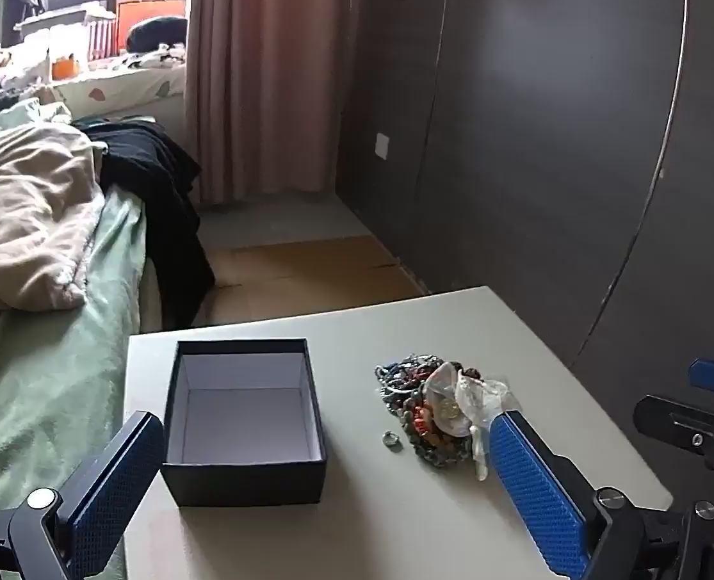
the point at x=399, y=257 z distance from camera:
4.6 ft
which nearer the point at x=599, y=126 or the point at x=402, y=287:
the point at x=599, y=126
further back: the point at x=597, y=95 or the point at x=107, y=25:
the point at x=107, y=25
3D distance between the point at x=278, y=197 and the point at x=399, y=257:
2.3 ft
